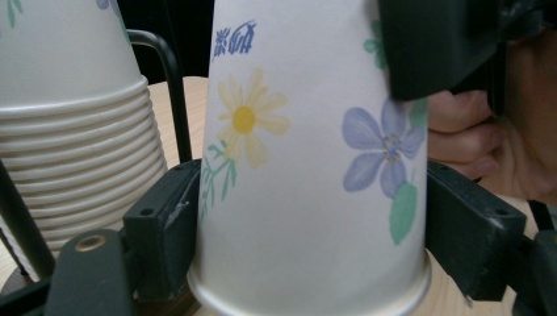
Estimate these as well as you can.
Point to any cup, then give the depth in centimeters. 296,163, 5.4 cm
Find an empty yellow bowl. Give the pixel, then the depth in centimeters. I'd need a view that shows the empty yellow bowl, and this one doesn't.
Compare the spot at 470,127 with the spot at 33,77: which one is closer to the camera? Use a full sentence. Measured from the camera, the closer of the spot at 470,127 and the spot at 33,77 is the spot at 33,77.
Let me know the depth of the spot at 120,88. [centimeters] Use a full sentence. The spot at 120,88 appears at a camera distance of 11.1 cm.
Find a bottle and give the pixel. I can't see the bottle here.
